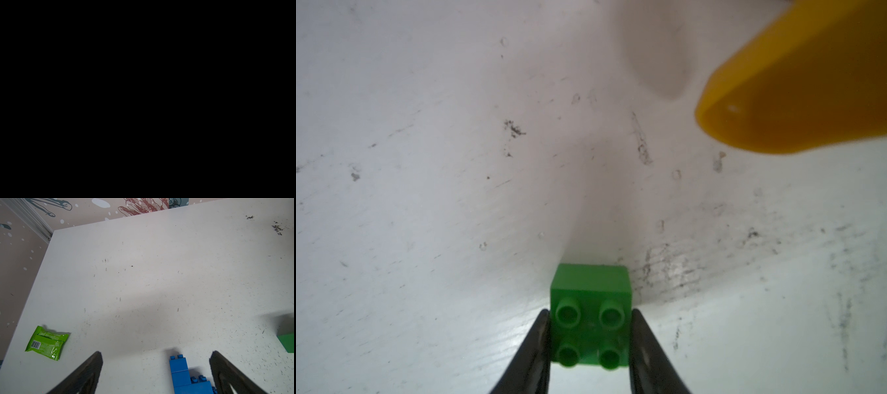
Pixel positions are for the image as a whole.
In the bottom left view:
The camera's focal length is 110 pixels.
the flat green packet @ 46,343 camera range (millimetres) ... 253
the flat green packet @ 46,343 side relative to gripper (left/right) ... left
